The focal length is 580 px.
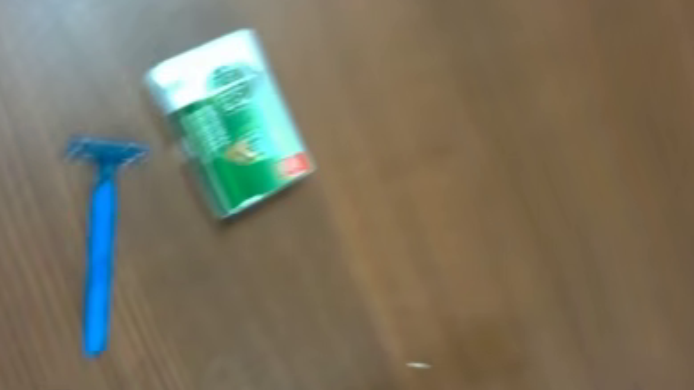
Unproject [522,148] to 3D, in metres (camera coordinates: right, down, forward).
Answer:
(0.130, -0.034, 0.428)

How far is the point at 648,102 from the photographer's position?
48.0cm

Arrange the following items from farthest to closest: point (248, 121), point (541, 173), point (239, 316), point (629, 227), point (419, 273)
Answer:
point (629, 227) → point (541, 173) → point (419, 273) → point (239, 316) → point (248, 121)

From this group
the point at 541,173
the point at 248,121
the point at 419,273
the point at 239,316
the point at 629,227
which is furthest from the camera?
the point at 629,227

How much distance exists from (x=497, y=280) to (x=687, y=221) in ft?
0.686

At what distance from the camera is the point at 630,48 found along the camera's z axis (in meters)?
0.471

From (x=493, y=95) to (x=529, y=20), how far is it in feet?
0.216

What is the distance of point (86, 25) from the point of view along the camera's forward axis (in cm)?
31.1

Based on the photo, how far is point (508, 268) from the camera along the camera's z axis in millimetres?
424

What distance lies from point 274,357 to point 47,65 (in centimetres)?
20.8

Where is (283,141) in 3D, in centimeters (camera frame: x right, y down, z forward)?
(-3.5, -3.0, 32.6)

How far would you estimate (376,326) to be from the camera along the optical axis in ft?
1.249

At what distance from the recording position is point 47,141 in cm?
30.4

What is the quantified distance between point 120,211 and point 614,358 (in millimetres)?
397

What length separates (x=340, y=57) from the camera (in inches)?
14.57

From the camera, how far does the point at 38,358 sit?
0.302 m

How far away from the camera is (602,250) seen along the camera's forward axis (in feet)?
1.513

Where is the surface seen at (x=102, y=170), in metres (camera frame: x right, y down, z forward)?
(-0.132, -0.013, 0.312)

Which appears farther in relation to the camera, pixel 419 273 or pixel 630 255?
pixel 630 255

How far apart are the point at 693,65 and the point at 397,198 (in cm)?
31.3

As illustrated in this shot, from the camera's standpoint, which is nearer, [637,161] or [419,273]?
[419,273]

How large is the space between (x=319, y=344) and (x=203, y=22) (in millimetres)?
207

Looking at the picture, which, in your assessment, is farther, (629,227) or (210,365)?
(629,227)
